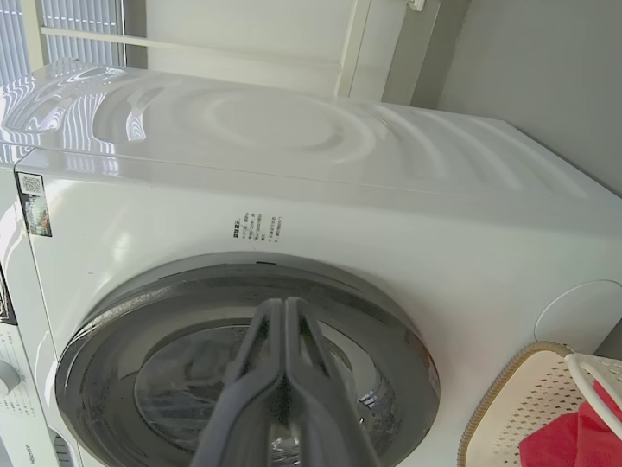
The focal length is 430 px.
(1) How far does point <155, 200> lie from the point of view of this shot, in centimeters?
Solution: Approx. 38.3 cm
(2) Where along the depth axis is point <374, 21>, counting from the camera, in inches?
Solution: Approx. 42.6 in
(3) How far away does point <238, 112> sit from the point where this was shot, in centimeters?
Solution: Approx. 54.6 cm
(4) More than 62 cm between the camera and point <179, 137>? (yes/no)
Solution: No
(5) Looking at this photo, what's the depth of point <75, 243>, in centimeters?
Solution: Approx. 39.6 cm
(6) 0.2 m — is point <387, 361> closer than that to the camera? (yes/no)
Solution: No
